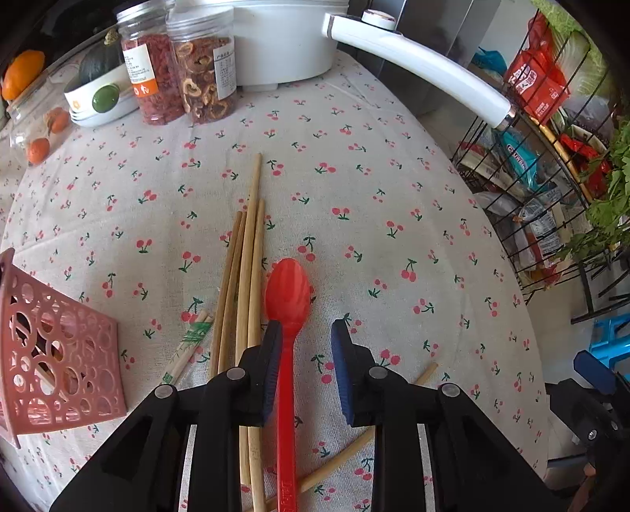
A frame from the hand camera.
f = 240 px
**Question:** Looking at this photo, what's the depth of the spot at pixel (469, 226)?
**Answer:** about 19.3 cm

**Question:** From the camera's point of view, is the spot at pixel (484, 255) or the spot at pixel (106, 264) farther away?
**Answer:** the spot at pixel (484, 255)

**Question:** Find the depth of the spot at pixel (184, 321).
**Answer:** about 13.5 cm

